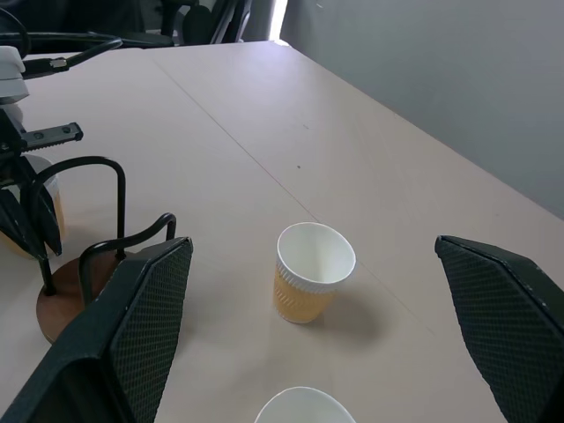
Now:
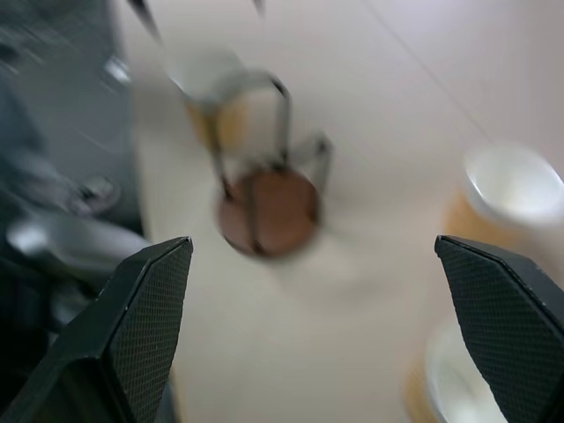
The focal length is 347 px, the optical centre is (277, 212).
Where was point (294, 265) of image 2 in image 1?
hidden
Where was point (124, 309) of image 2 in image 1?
on the gripper
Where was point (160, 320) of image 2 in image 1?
on the gripper
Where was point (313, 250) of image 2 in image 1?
hidden
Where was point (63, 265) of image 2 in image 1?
out of view
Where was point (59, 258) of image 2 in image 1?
out of view
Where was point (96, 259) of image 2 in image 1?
out of view
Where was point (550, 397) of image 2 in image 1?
on the gripper
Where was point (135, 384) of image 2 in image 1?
on the gripper
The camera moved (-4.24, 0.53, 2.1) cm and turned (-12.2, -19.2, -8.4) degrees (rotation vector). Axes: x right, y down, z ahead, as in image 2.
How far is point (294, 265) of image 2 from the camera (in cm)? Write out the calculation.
Same point in image 1: hidden, so can't triangulate
Estimated depth ≈ 31.2 cm
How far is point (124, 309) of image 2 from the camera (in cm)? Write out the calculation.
Same point in image 1: it moves with the camera, so can't triangulate
Estimated depth ≈ 6.3 cm
